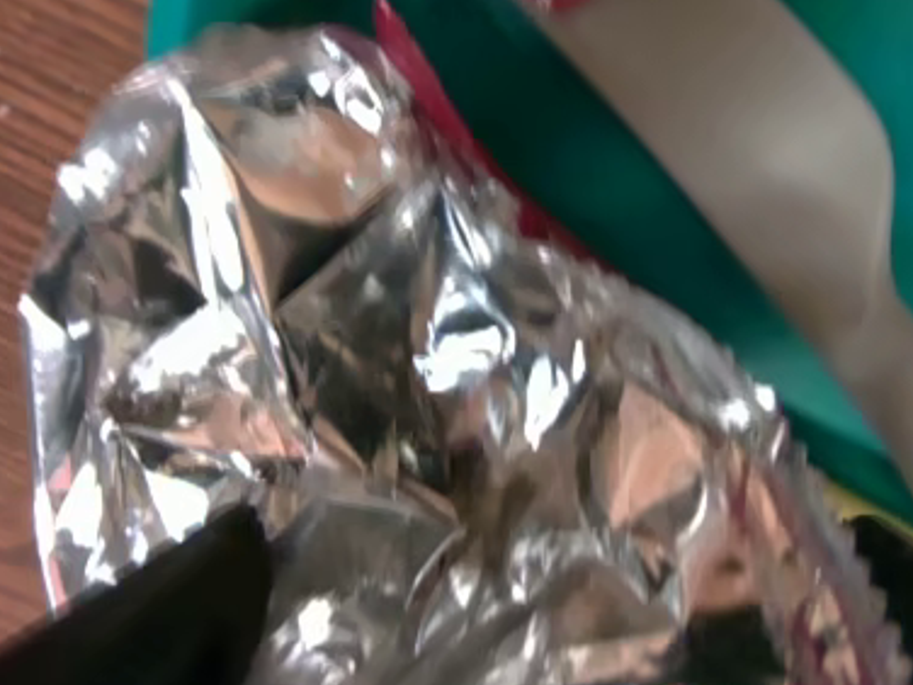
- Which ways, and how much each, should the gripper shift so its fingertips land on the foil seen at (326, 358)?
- 2.3 cm left, 2.7 cm up and 0.0 cm back.
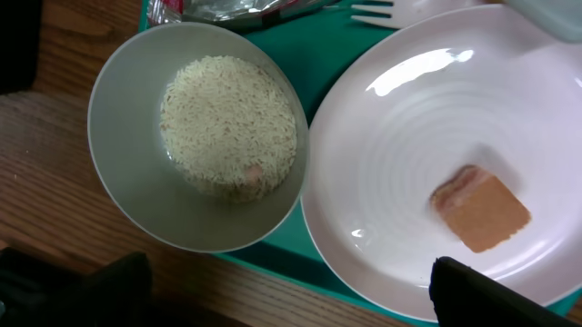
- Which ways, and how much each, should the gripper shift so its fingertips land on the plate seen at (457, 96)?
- 9.6 cm right, 3.3 cm up and 9.8 cm forward.
